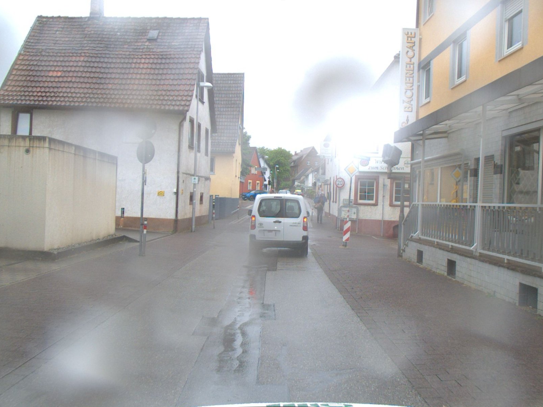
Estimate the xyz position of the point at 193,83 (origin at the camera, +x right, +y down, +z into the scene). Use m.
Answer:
(-3.49, -5.11, 24.53)

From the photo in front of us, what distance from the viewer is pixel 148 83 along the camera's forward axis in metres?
24.9

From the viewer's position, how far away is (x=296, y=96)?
2082 centimetres

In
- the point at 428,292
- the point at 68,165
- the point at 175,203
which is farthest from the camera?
the point at 175,203

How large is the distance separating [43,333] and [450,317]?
515cm

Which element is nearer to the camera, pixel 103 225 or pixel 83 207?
pixel 83 207

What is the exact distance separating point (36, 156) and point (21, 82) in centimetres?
1515

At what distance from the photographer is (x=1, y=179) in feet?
39.0

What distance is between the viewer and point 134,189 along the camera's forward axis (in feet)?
78.9

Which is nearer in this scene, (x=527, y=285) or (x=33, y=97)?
(x=527, y=285)

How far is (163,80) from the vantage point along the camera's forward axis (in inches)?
980

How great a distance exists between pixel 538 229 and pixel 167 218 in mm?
18007

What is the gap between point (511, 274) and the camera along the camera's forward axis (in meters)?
8.61

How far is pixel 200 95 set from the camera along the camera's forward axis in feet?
80.8

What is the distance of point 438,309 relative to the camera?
26.0 feet

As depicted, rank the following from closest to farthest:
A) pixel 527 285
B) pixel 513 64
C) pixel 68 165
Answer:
pixel 527 285 → pixel 513 64 → pixel 68 165

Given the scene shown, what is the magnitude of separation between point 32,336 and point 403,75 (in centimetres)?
1626

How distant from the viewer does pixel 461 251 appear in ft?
36.0

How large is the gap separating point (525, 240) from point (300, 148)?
43.6ft

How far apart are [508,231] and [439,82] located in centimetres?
930

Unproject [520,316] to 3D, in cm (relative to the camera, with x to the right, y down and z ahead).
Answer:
(345, 150, 754)

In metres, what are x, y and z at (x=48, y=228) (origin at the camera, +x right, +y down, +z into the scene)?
(-4.98, 0.53, 12.31)

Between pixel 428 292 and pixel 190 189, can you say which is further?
pixel 190 189
